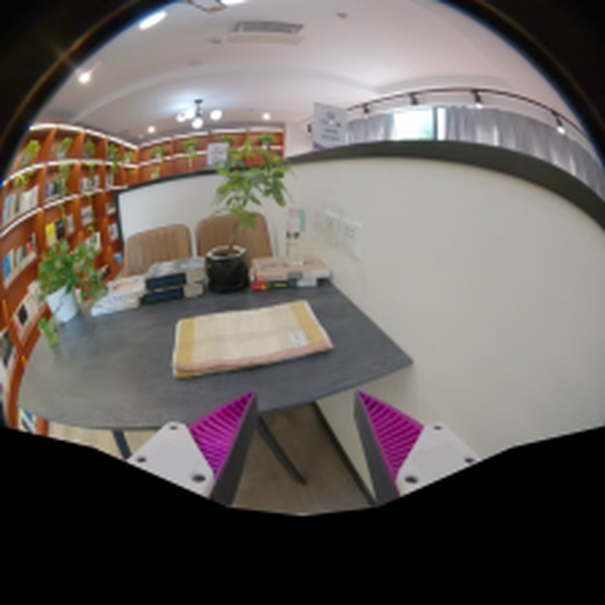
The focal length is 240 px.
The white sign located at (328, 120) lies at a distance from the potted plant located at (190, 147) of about 4.355 meters.
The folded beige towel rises 0.023 meters from the work surface.
